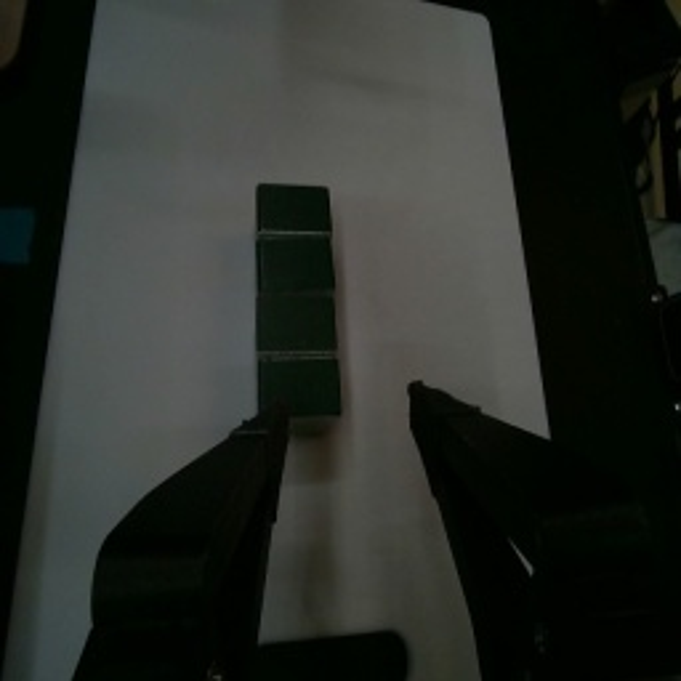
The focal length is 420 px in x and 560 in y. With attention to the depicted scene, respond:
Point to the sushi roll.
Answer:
(296, 301)

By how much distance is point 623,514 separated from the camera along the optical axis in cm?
7.3

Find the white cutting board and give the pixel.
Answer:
(400,190)

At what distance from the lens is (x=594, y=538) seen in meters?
0.072

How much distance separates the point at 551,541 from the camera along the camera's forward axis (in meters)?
0.072

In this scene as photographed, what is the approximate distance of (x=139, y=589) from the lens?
0.226 feet

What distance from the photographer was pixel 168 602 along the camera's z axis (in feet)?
0.226

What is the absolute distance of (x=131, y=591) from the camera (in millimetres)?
69

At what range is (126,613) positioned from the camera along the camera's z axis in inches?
2.70
